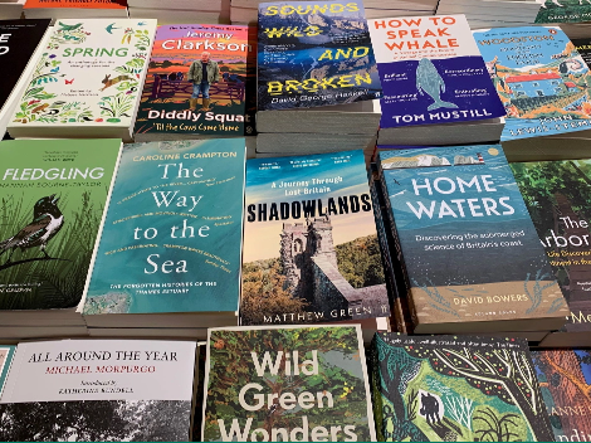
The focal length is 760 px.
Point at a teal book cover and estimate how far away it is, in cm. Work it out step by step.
Pixel: (172, 230)
Opposite edges: (136, 312), (213, 140)
Size in the image = sqrt((213 - 136)**2 + (312 - 140)**2) = 188 px
Real size ~ 17.4 cm
Distance = focal length * real size / size in the image = 760 * 17.4 / 188 = 70.3 cm
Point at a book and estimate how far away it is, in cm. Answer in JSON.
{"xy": [27, 235], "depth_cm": 68.9}
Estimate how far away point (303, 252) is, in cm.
70.4
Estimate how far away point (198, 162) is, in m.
0.76
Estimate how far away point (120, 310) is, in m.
0.65
